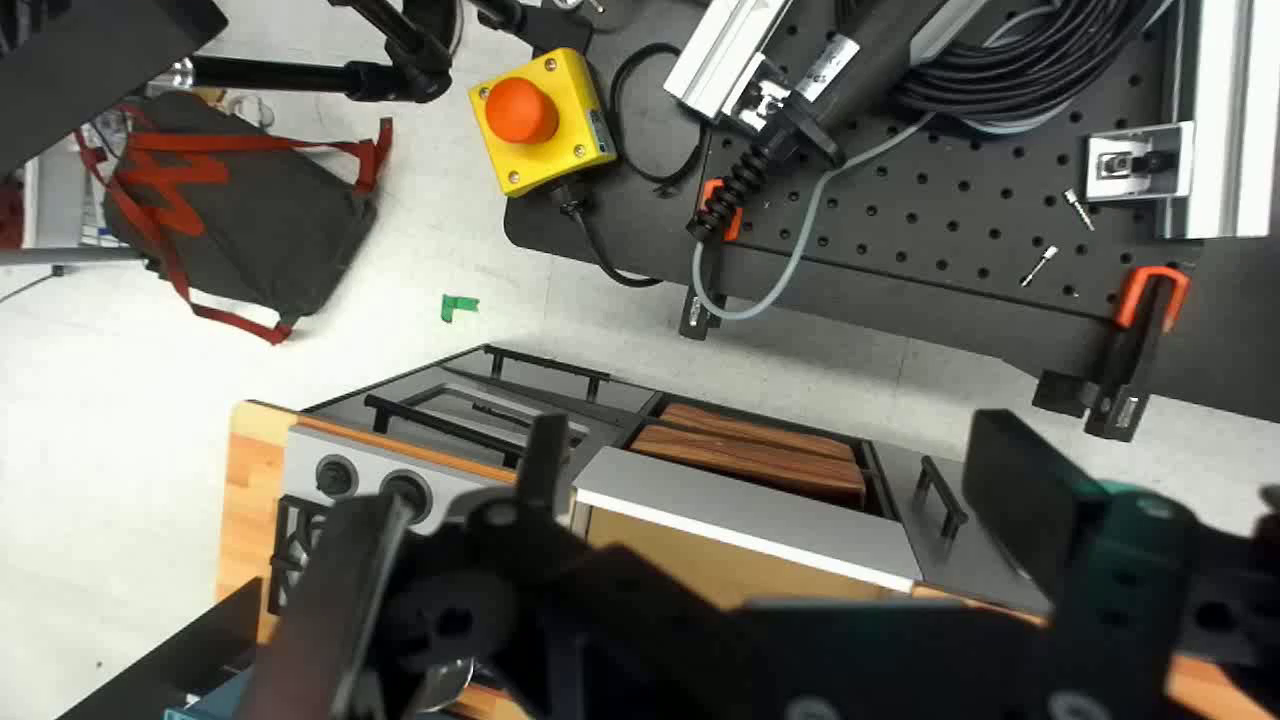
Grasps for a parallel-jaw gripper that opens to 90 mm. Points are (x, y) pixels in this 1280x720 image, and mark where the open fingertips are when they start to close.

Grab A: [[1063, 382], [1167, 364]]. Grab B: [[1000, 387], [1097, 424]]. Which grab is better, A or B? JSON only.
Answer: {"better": "A", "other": "finger_hits_object"}

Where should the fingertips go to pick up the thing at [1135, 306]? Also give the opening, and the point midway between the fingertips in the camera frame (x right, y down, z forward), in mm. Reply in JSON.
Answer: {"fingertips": [[1081, 344], [1162, 366]], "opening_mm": 50, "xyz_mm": [300, -5, 460]}

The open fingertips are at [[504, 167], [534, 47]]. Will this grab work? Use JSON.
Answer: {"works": true}

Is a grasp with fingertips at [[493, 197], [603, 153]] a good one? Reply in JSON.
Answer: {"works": false, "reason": "misses"}

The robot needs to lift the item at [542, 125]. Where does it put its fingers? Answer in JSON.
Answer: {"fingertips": [[522, 59], [526, 162]]}

